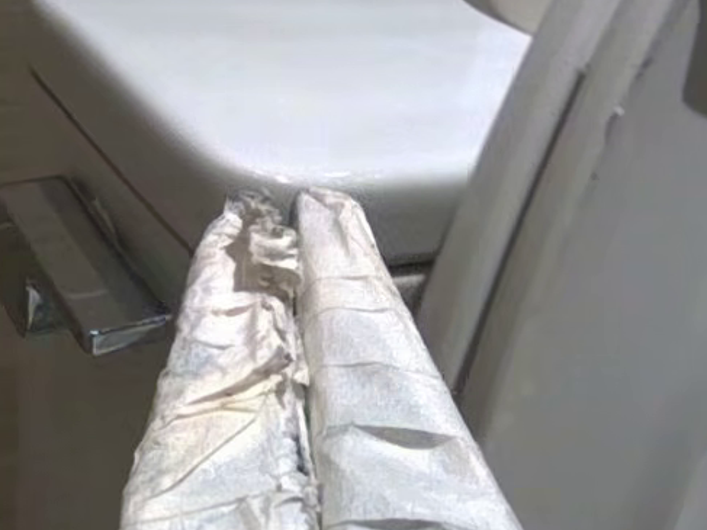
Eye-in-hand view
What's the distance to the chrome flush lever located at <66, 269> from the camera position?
23.1cm

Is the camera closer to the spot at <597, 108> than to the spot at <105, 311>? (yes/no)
yes

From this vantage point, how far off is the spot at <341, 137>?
21.9cm

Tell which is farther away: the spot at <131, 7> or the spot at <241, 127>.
the spot at <131, 7>

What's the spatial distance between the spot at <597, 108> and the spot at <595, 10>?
1.7cm

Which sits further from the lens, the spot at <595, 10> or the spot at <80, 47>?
the spot at <80, 47>

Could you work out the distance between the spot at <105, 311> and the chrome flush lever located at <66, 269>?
1.7cm

